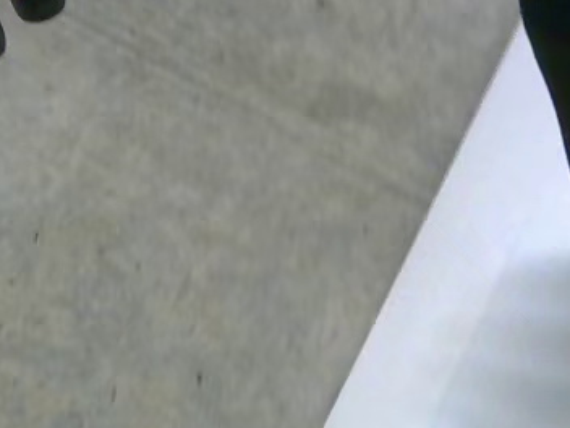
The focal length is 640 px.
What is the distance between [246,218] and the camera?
496mm

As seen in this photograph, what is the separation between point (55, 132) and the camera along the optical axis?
1.569 feet

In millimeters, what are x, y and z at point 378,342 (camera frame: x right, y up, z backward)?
(66, -93, -469)

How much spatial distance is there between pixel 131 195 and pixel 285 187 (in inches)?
4.73

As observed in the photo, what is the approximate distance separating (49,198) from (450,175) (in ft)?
1.02

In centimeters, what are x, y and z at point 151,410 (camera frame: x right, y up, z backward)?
(-10.1, -14.8, -47.3)

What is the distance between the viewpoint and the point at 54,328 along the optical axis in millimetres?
467

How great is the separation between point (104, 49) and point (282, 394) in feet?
0.99

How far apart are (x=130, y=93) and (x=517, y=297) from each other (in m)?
0.32

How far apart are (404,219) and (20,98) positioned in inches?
12.44

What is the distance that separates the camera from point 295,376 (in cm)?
49.1

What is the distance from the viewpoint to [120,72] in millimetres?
489

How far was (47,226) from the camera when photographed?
472 mm

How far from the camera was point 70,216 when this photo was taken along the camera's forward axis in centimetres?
47.5

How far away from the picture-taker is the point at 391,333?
45.1cm

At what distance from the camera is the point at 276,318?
49.3 cm

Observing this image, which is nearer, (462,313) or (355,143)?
(462,313)

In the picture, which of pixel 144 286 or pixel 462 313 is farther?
pixel 144 286

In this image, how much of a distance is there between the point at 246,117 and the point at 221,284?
0.13 meters

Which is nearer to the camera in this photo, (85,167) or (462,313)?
(462,313)

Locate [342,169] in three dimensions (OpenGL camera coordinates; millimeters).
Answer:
(44, 35, -510)
